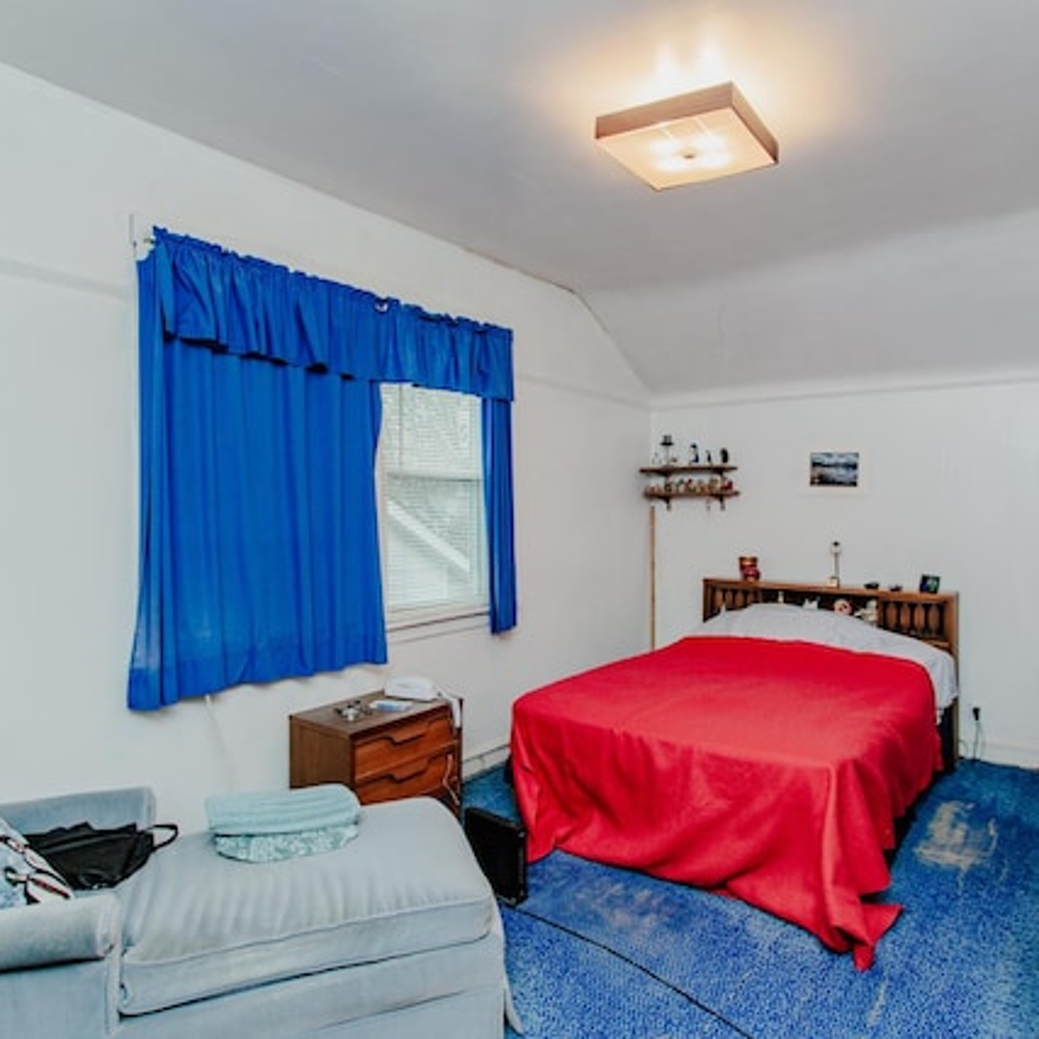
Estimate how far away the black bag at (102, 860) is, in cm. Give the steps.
Edge pixels: (25, 838), (177, 838)
Physical size: about 39.9 cm
Apparent size = 177 - 25 = 152 px
Focal length: about 770 px
Distance from the camera = focal length * physical size / apparent size = 770 * 39.9 / 152 = 202.1 cm
